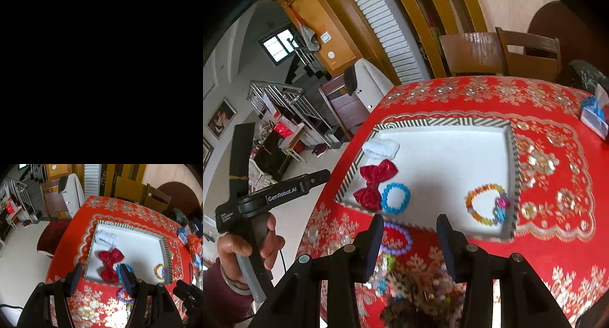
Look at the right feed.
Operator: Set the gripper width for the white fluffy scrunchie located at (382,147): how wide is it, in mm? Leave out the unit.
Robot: 49
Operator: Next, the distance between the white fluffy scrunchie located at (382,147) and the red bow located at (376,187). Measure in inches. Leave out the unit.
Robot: 3.5
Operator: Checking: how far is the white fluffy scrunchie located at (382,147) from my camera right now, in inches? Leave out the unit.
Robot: 13.3
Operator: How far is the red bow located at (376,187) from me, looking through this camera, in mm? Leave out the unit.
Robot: 312
